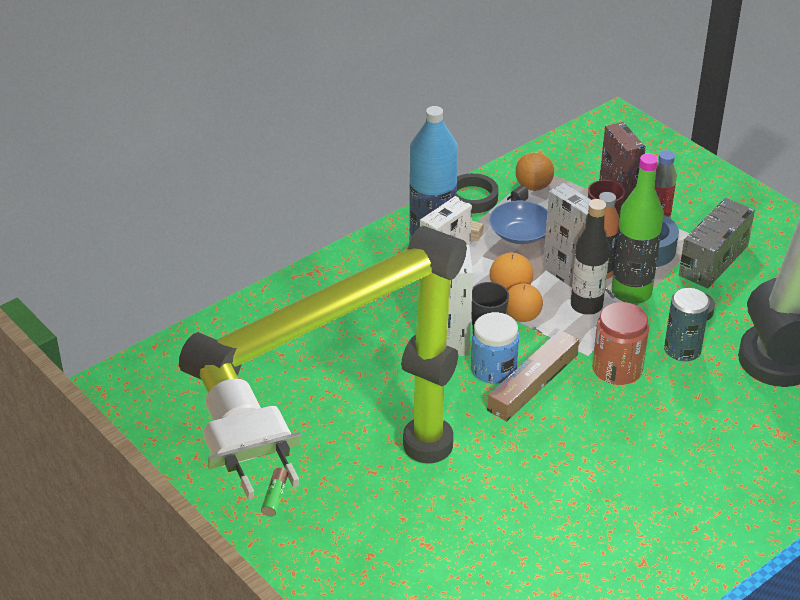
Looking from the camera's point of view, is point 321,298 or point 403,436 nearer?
point 321,298

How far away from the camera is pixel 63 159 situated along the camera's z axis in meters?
4.76

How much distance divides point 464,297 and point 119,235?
201.5 centimetres

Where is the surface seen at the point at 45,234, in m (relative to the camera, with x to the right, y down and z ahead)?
(-1.012, -0.187, 4.483)

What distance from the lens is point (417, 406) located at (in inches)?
99.72

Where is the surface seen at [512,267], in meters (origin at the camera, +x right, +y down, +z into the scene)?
(0.205, -0.059, 2.856)

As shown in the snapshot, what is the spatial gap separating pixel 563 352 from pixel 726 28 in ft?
5.41

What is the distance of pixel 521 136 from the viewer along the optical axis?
485.2cm

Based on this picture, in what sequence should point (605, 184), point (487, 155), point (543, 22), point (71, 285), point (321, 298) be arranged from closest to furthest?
point (321, 298)
point (605, 184)
point (71, 285)
point (487, 155)
point (543, 22)

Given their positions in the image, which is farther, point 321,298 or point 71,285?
point 71,285

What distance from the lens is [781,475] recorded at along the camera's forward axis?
2570 millimetres

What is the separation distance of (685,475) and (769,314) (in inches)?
12.84

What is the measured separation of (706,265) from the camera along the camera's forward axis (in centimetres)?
289.2

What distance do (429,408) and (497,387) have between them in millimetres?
187

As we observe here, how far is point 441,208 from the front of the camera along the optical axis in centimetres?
280.7

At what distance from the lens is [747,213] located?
294.8 cm

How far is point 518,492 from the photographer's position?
2541mm
